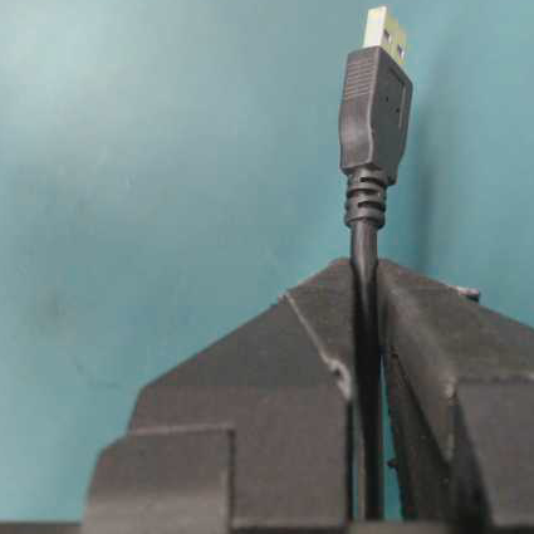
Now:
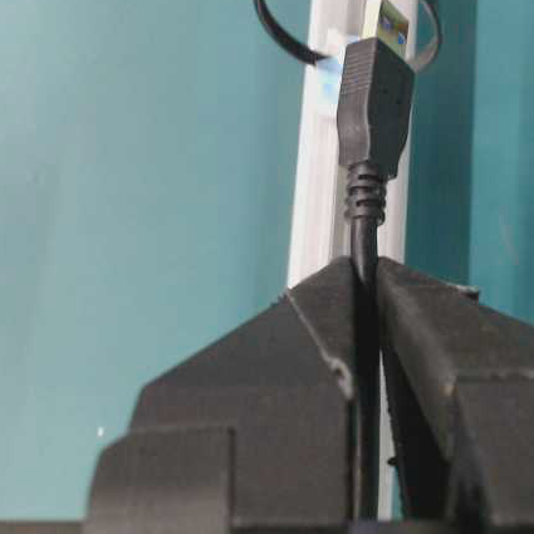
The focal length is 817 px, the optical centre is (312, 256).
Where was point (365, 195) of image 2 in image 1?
moved
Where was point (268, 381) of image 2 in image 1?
on the gripper
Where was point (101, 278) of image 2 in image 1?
out of view
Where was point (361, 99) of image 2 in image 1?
moved
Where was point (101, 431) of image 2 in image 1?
out of view
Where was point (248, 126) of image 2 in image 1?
out of view
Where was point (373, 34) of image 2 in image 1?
moved
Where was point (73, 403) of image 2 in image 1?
out of view
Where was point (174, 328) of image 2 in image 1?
out of view
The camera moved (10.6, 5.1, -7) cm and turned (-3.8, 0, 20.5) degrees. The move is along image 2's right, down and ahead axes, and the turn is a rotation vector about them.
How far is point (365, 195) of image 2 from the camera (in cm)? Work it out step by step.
Same point in image 1: it moved, so can't triangulate
Depth ≈ 15.7 cm
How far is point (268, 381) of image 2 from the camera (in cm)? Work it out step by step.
Same point in image 1: it moves with the camera, so can't triangulate
Depth ≈ 7.9 cm
